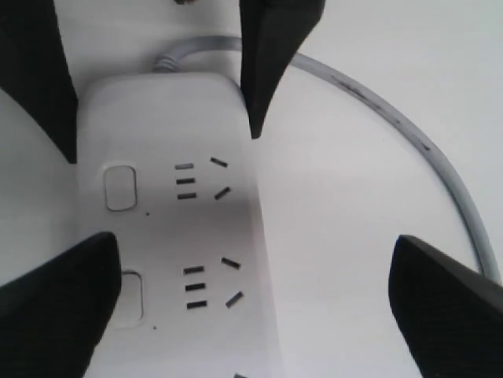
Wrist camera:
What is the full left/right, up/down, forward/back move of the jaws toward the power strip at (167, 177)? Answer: 33 millimetres left; 19 millimetres up; 40 millimetres forward
